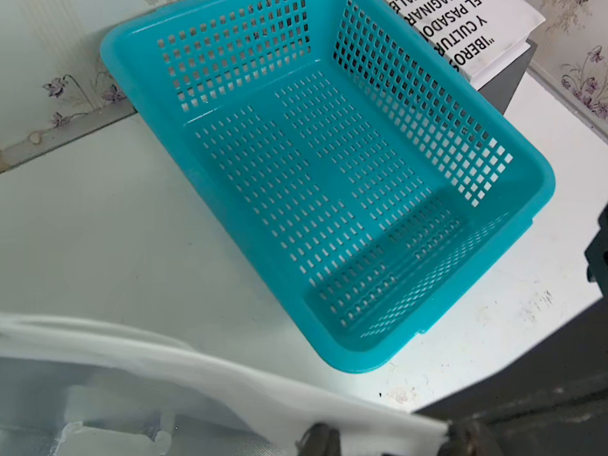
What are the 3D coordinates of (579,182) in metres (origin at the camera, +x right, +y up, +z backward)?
(0.343, 0.053, -0.473)

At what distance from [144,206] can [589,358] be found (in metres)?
0.420

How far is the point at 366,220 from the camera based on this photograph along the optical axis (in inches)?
17.49

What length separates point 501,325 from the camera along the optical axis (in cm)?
39.9

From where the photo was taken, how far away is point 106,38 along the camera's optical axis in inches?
15.66

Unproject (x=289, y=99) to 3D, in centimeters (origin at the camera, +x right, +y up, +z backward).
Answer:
(-1.3, 14.2, -51.2)

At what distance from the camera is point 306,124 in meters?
0.496

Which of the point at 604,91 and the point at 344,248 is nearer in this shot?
the point at 344,248

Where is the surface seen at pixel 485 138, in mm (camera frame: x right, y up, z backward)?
(179, 83, -393)

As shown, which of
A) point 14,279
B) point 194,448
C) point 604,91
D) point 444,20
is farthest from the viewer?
point 604,91

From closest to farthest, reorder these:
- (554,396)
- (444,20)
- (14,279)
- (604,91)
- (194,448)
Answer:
(554,396) → (194,448) → (14,279) → (444,20) → (604,91)

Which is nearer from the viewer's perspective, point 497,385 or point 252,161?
point 497,385

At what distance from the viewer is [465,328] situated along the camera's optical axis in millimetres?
399

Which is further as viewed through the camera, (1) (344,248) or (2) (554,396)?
(1) (344,248)

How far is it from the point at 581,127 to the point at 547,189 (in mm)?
251

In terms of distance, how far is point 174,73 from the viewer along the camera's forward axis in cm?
44.9

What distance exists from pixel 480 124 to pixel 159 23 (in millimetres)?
307

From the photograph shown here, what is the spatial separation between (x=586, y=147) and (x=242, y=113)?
0.437 meters

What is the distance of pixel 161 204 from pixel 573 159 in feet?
1.571

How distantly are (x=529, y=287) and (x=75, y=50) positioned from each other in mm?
505

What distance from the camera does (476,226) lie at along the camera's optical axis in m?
0.428

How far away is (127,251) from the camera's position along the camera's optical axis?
1.414 feet

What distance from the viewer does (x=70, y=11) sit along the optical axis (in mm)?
441
